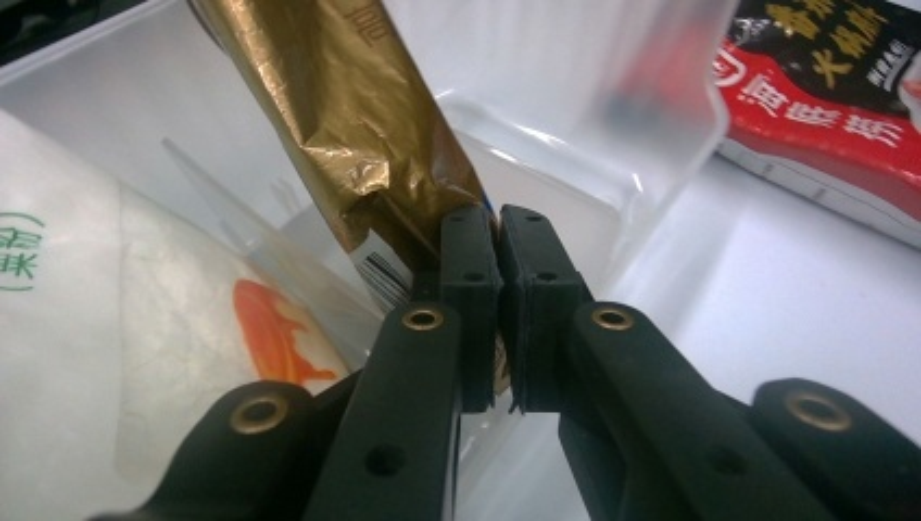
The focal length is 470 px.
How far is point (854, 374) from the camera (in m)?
0.162
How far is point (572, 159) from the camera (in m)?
0.224
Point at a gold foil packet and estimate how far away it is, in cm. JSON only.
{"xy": [348, 118], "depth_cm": 9.4}
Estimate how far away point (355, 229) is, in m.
0.098
